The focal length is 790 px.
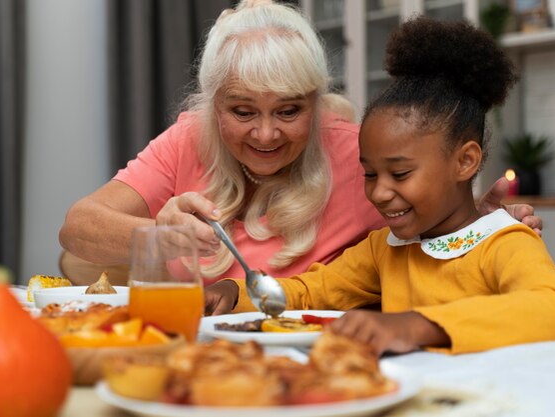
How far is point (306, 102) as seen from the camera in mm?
1687

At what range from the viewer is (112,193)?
6.11ft

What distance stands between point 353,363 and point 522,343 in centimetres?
38

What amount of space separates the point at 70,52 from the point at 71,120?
1.09 ft

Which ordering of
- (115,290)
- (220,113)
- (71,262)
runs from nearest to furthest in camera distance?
(115,290)
(220,113)
(71,262)

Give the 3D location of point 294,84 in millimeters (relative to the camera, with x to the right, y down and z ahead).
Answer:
(36, -253, 1621)

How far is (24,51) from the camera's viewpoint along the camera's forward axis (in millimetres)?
3615

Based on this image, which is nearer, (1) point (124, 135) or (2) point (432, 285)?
(2) point (432, 285)

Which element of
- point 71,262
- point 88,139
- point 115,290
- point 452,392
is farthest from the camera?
point 88,139

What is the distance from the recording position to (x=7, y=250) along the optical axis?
11.4 feet

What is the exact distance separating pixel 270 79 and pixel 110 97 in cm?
251

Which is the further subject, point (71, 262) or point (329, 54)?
point (71, 262)

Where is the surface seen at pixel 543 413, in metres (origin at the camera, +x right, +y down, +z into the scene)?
(0.21, 0.16, 0.62)

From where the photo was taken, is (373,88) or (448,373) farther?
(373,88)

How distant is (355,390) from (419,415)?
7 cm

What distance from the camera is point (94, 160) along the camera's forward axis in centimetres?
399

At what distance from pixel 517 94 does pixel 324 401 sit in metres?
4.11

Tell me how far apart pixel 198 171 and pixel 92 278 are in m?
0.64

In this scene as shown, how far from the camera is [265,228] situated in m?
1.74

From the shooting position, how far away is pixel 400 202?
1294mm

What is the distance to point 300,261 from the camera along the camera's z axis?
1.72 metres

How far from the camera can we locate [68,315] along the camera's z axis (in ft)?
2.69

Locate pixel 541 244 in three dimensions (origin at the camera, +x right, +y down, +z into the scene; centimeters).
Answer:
(39, 5, 119)
